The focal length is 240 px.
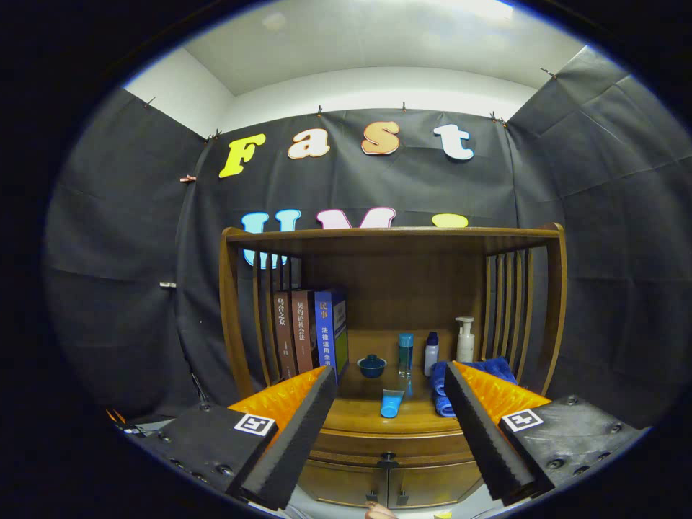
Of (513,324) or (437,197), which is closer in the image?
(513,324)

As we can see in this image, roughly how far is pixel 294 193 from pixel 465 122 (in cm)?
114.4

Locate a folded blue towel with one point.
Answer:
(444, 389)

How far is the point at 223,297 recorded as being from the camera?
0.347 m

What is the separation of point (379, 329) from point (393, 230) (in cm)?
46.0

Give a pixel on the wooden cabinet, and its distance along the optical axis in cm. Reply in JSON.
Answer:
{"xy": [393, 303], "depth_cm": 67.6}

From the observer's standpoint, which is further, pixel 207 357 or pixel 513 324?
pixel 207 357

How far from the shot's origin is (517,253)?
400 mm

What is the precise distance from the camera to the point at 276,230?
43.25 inches

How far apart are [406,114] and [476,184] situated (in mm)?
677

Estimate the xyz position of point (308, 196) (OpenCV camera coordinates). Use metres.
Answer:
(-0.193, -0.350, 1.109)

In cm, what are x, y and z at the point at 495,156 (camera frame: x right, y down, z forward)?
(80.7, -69.6, 101.6)

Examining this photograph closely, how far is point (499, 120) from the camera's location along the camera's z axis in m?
1.051

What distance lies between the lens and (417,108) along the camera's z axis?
1.186 meters

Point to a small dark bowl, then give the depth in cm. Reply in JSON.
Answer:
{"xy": [372, 365], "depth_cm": 54.0}

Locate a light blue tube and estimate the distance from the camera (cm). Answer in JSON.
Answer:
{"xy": [391, 403], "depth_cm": 38.7}

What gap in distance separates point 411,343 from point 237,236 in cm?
48.9

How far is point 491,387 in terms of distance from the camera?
8.5 cm

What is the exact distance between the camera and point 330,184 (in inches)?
43.51

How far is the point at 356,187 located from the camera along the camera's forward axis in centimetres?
108.0

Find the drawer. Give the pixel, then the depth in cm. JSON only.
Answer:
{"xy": [390, 445], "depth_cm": 26.6}

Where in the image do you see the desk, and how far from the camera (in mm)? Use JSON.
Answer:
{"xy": [362, 414], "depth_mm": 364}

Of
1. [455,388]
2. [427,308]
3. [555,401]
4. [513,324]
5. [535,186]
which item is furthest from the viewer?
[535,186]
